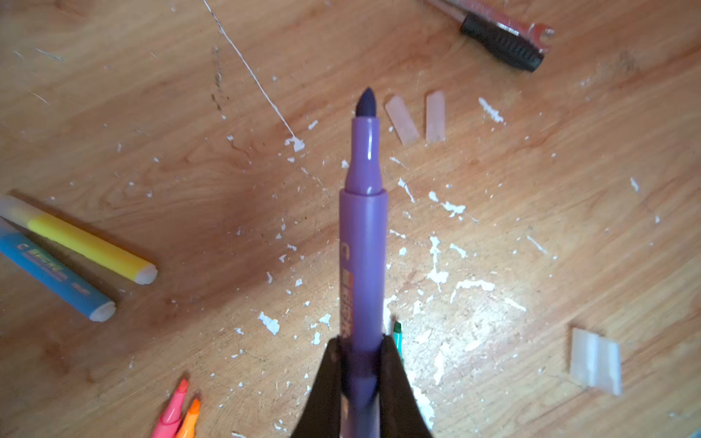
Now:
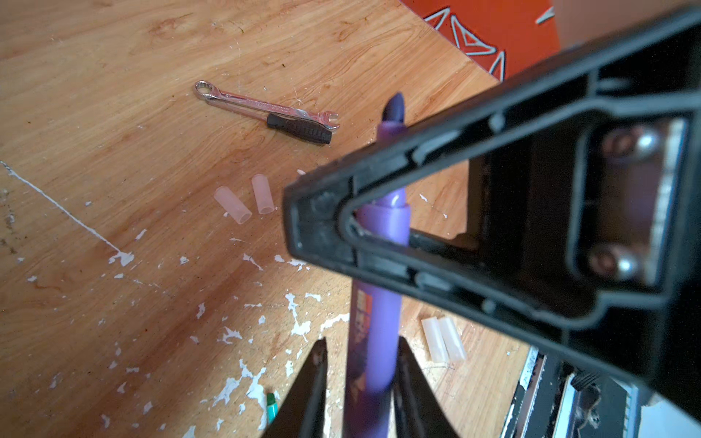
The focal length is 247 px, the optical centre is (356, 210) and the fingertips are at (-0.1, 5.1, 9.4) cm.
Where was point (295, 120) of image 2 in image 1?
[499, 30]
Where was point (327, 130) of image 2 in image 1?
[537, 51]
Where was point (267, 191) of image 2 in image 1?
[442, 116]
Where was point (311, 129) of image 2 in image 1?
[519, 46]
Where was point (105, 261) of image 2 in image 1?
[282, 141]
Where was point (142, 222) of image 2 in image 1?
[315, 113]
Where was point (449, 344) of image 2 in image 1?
[601, 370]
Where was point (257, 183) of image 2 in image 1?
[432, 103]
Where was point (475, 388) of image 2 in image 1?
[609, 426]
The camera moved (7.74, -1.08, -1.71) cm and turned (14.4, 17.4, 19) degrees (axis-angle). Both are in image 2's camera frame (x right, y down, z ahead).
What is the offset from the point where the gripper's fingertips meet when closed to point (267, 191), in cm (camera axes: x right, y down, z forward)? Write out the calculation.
In image 1: (442, 116)
Lens distortion: small
Without the rotation = (442, 116) rotated by (-14.4, -17.4, -19) degrees = (340, 175)
Shift in x = 340 - 267 = 73 px
Pixels from centre = 340 - 356 = -16 px
Depth = (focal length * move right - pixels from centre * move ahead) / shift = (247 * 7.74 - (-16) * (-1.71)) / 73 = (1911.78 - 27.36) / 73 = 1884.42 / 73 = 25.8 cm
Right of the camera ≈ -9.3 cm
Down from the camera ≈ -1.8 cm
Offset = (right, down, depth) - fingertips = (-9.3, -1.8, 25.8) - (-0.1, 5.1, 9.4) = (-9.2, -6.9, 16.4) cm
If I closed now, would that point be between the fingertips? no
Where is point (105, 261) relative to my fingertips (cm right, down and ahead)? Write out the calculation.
In image 1: (282, 141)
Lens distortion: small
Without the rotation = (282, 141) rotated by (-14.4, -17.4, -19) degrees = (182, 243)
Shift in x = 182 - 105 = 77 px
Pixels from centre = 182 - 356 = -174 px
Depth = (focal length * move right - pixels from centre * move ahead) / shift = (247 * 7.74 - (-174) * (-1.71)) / 77 = (1911.78 - 297.54) / 77 = 1614.24 / 77 = 21.0 cm
Right of the camera ≈ -21.5 cm
Down from the camera ≈ 4.0 cm
Offset = (right, down, depth) - fingertips = (-21.5, 4.0, 21.0) - (-0.1, 5.1, 9.4) = (-21.4, -1.1, 11.6) cm
If I closed now, would that point be between the fingertips? no
